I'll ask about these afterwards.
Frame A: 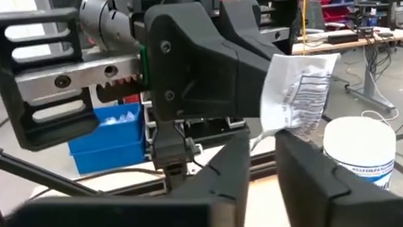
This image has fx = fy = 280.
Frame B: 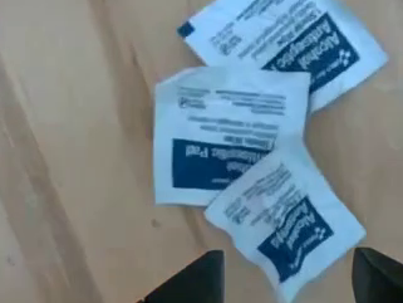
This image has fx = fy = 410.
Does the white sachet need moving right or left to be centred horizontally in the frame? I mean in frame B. Left
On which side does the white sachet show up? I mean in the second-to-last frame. Right
